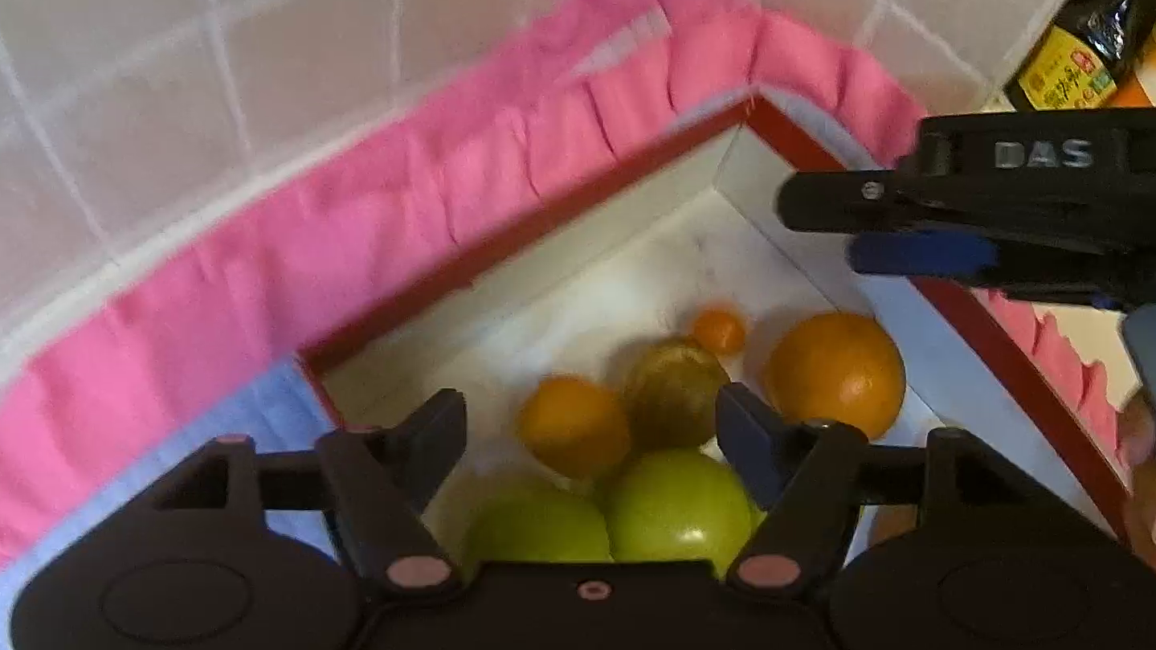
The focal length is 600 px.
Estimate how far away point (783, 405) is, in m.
0.213
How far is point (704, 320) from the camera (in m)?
0.240
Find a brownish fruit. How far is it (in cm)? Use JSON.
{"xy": [676, 399], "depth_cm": 20.0}
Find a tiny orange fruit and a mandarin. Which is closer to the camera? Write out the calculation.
Tiny orange fruit: pixel (720, 329), depth ≈ 23.6 cm
Mandarin: pixel (573, 425), depth ≈ 18.2 cm
Compare the depths: 18.2 < 23.6
Closer: mandarin
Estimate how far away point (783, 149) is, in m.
0.262
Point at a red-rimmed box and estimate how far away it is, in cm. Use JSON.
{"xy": [527, 218], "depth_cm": 19.8}
